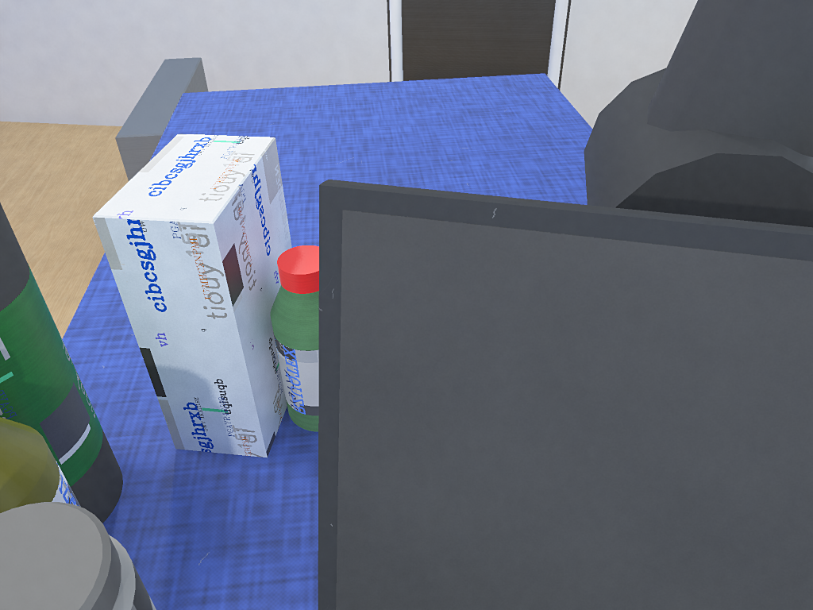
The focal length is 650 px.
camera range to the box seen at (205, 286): 32.1 cm
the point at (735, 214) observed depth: 25.5 cm
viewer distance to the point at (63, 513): 21.3 cm
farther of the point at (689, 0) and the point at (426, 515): the point at (689, 0)
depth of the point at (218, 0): 256.3 cm
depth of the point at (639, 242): 20.9 cm
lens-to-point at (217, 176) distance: 33.4 cm
